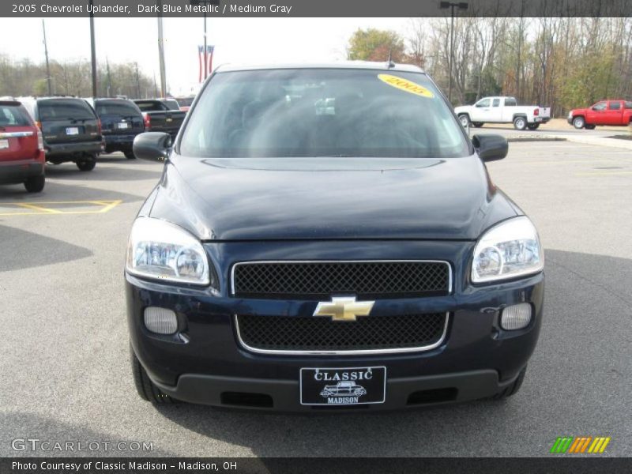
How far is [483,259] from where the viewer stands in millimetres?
2598

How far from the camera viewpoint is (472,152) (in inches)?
146

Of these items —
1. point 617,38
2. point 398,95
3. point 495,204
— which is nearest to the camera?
point 495,204

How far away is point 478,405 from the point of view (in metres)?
3.26

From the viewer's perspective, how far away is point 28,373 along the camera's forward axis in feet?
11.9

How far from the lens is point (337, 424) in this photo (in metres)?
3.08

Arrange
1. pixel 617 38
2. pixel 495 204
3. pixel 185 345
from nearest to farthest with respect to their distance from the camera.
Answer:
pixel 185 345 → pixel 495 204 → pixel 617 38

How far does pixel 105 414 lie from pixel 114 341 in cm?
102

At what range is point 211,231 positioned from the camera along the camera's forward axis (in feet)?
8.47

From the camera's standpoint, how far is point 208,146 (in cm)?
368

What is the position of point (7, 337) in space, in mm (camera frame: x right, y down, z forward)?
(-2112, 690, 4199)

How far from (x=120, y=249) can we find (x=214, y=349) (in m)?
4.66

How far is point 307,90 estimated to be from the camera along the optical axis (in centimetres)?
406

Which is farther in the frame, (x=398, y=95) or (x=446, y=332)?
(x=398, y=95)

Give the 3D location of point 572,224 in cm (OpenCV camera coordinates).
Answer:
(332, -16, 795)

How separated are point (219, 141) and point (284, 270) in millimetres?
1509

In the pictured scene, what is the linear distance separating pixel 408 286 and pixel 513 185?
32.9 feet

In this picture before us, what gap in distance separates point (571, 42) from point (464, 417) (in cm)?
6338

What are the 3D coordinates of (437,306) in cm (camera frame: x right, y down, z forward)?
(49, 28, 247)

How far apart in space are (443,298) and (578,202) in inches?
320

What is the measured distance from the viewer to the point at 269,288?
246 centimetres

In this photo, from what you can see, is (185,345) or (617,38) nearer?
(185,345)

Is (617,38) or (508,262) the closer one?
(508,262)
